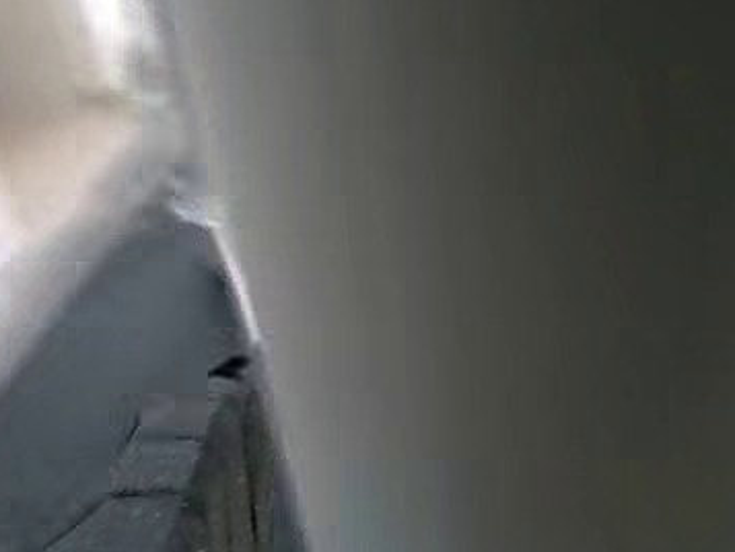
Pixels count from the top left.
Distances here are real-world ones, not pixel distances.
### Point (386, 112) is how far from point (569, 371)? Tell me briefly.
Roughly 0.019 meters in a straight line.

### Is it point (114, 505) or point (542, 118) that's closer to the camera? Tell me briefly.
Going with point (542, 118).

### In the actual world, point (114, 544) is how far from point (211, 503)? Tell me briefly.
approx 0.010 meters

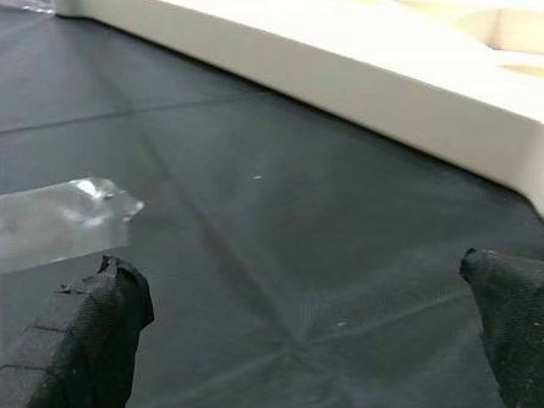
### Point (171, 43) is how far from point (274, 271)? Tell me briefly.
Roughly 0.264 meters in a straight line.

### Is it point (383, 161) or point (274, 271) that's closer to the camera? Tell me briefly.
Going with point (274, 271).

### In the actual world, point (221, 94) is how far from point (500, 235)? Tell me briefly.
approx 0.192 meters

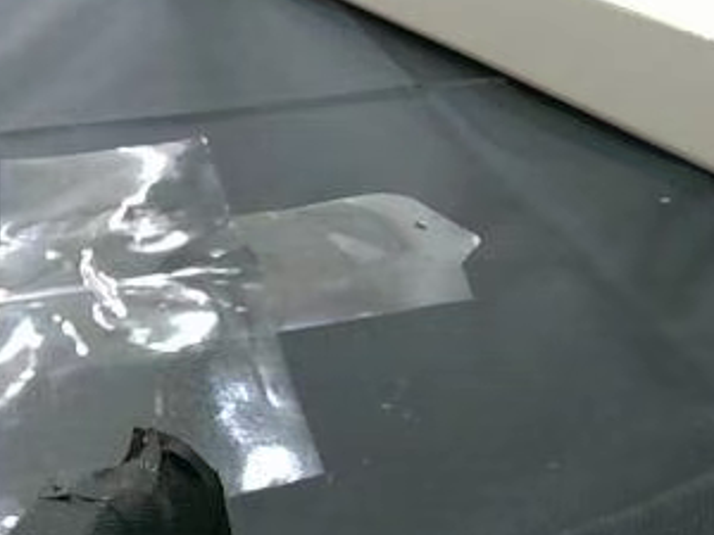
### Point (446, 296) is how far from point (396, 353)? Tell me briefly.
Roughly 0.025 meters in a straight line.

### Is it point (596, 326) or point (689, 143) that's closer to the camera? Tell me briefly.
Going with point (596, 326).

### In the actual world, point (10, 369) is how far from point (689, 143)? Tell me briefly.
approx 0.192 meters

